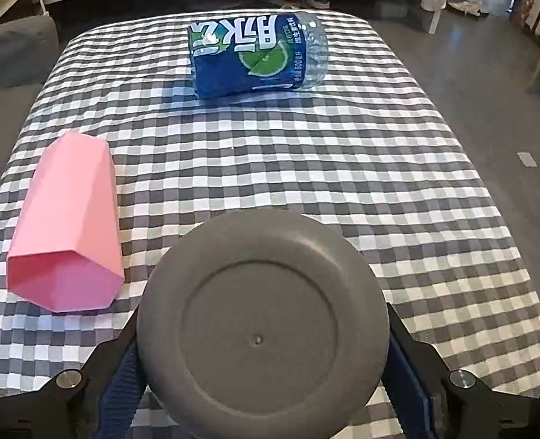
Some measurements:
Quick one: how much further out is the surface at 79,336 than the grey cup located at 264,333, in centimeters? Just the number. 9.8
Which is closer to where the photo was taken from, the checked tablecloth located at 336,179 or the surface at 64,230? surface at 64,230
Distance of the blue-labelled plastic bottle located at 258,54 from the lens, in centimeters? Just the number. 25.7
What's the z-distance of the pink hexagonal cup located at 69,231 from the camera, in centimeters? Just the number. 15.0
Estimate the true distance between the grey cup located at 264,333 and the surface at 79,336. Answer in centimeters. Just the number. 15.2
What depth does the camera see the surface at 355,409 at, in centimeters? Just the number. 7.6
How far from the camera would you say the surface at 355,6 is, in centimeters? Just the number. 162.8
